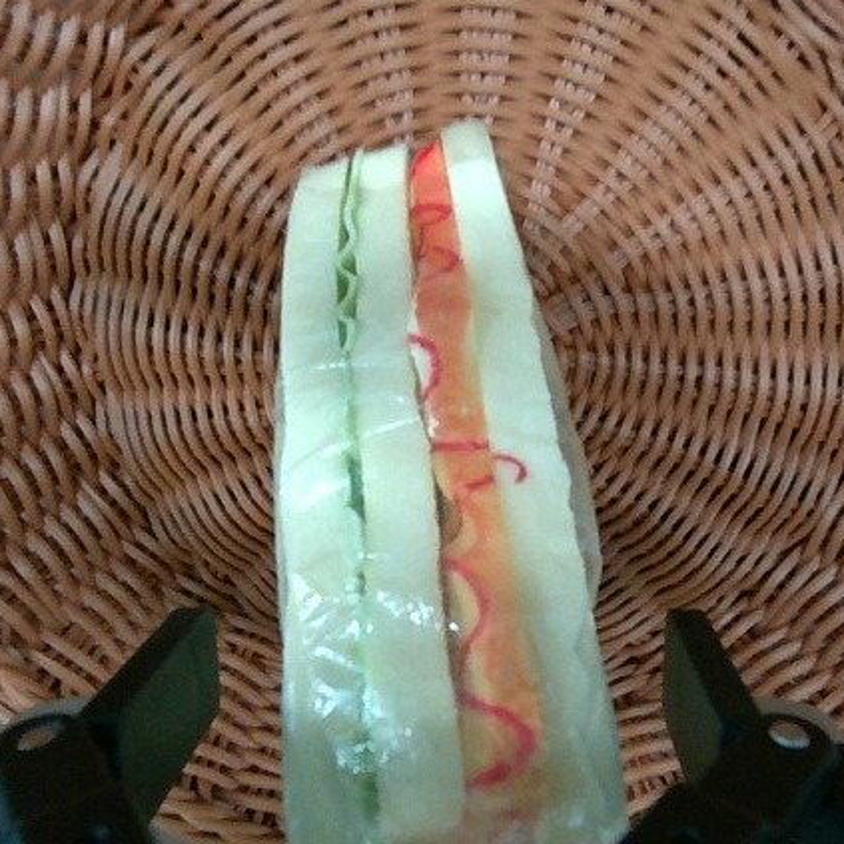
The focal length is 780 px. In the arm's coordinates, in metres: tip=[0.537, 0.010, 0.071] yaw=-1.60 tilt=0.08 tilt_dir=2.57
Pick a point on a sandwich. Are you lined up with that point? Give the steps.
Sandwich: pixel (439, 525)
Where the gripper would land: (446, 623)
Error right in the image: about 0.004 m
Error up in the image: about 0.037 m
Image right, in the arm's axes = (cos(yaw), sin(yaw)) = (cos(-1.60), sin(-1.60)) = (-0.029, -1.000)
Image up, in the arm's axes = (-sin(yaw), cos(yaw)) = (1.000, -0.029)
Move = error right * image right + error up * image up = 0.004 * (-0.029, -1.000) + 0.037 * (1.000, -0.029) = (0.037, -0.005) m
Target = tip + move = (0.537, 0.010) + (0.037, -0.005) = (0.574, 0.005) m
Length of the move = sqrt(0.037^2 + (-0.005)^2) = 0.037 m
Lined up (within 0.02 m)? 0.037 >= 0.02, so no
